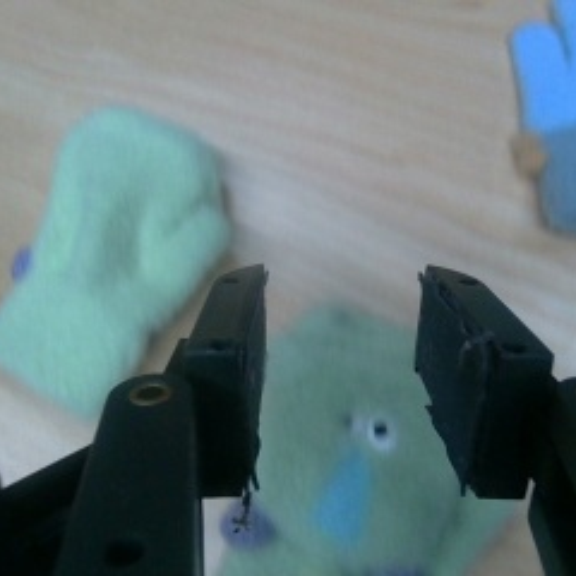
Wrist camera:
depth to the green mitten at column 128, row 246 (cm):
18.5
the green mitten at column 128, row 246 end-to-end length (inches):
4.2
